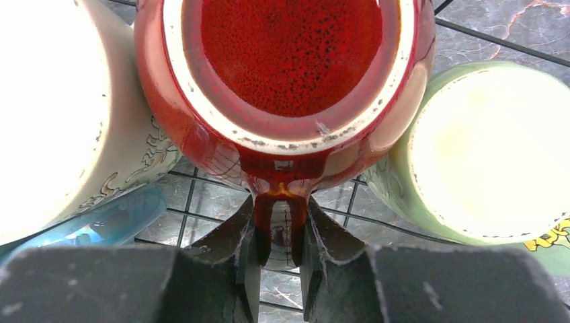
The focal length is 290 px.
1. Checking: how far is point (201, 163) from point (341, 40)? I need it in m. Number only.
0.054
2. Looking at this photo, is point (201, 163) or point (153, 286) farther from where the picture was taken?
point (201, 163)
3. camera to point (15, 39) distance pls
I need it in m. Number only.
0.084
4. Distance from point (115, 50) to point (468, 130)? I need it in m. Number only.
0.135
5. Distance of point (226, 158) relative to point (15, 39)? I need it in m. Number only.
0.071
